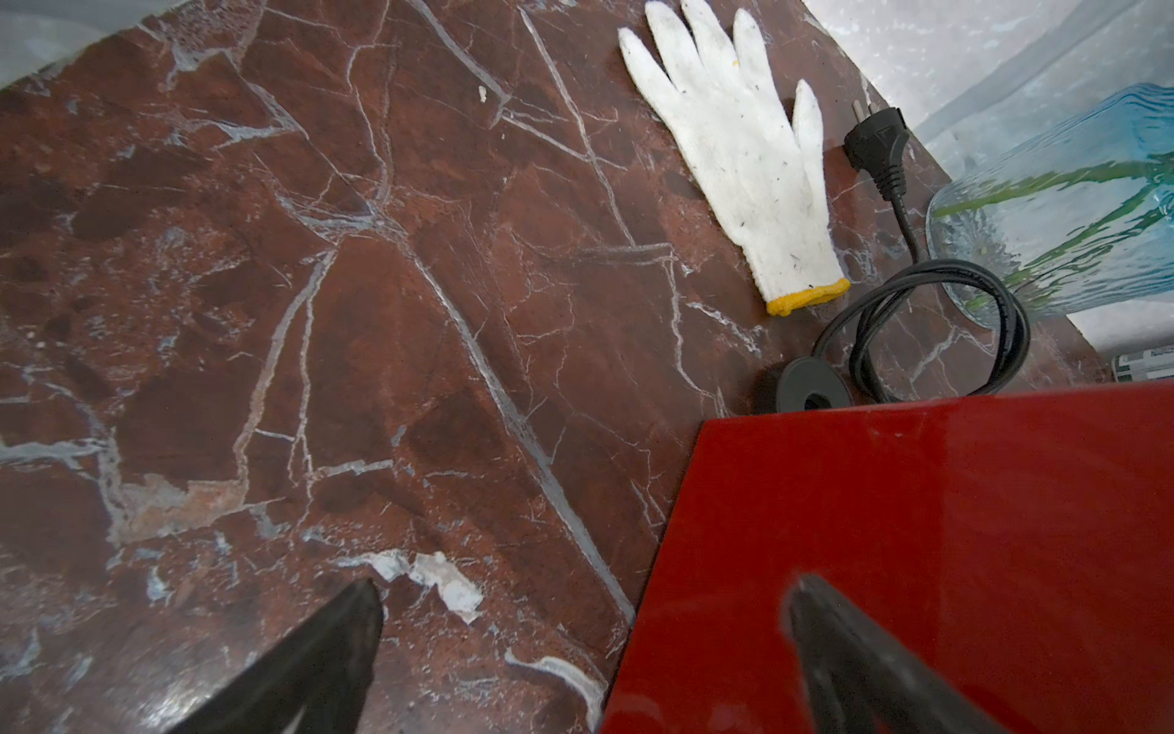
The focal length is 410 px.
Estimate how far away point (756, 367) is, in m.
0.24
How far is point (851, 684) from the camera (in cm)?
7.5
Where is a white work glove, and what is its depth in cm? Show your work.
Position in the image: (756, 164)
Edge pixels: (692, 35), (843, 292)
Size in the image = √((843 - 692)² + (292 - 35)²) = 298 px
Physical size ≈ 18.9 cm
Distance from the camera = focal length × physical size / size in the image = 410 × 18.9 / 298 = 26.0 cm
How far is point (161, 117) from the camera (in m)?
0.16
